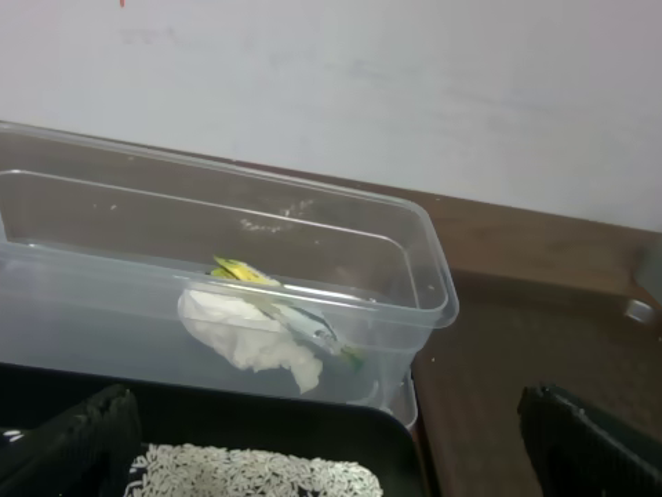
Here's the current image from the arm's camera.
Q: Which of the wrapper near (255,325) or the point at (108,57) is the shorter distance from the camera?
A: the wrapper near (255,325)
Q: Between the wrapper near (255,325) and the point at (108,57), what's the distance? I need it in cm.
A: 44 cm
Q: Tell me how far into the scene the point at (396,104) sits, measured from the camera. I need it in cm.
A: 57 cm
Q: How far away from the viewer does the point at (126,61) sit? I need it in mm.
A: 524 mm
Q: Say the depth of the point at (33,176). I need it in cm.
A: 32 cm
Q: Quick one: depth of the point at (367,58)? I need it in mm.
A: 538 mm
